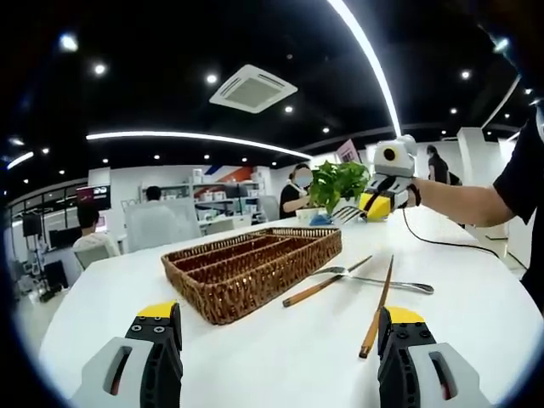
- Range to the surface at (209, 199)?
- 4.15 metres.
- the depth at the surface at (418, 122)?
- 2.86 metres.
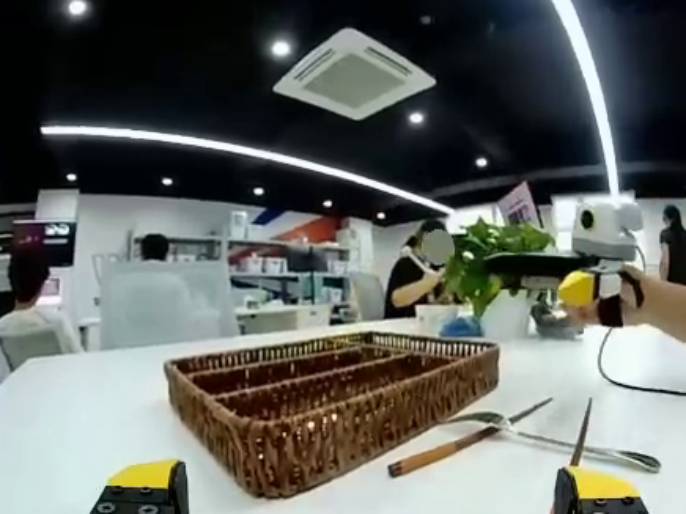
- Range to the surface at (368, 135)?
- 3.66 metres.
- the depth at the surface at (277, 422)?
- 0.16 metres.
